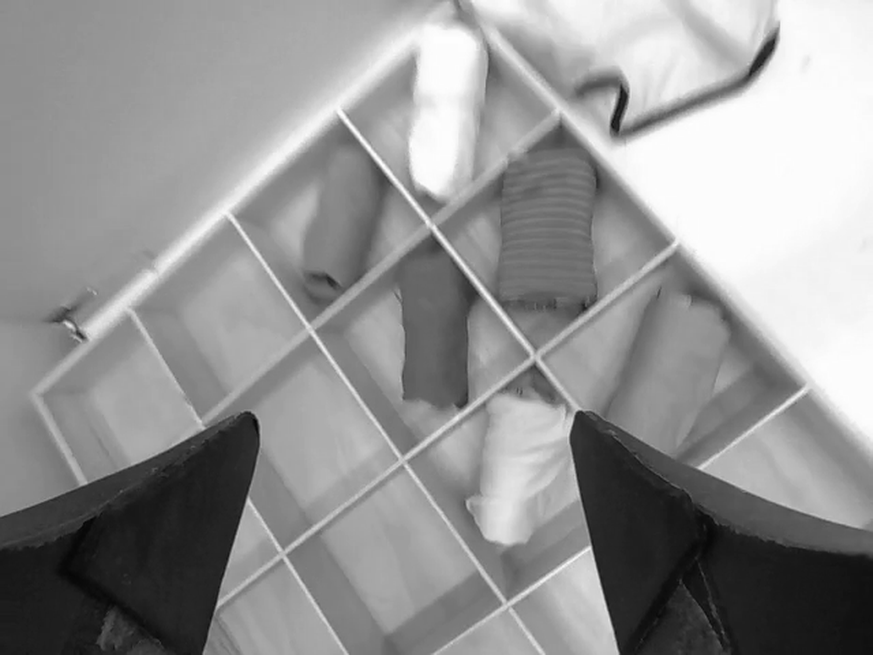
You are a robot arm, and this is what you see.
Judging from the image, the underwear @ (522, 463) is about 10 cm long.
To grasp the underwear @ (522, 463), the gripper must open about 5 cm.
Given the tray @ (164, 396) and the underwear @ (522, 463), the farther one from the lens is the tray.
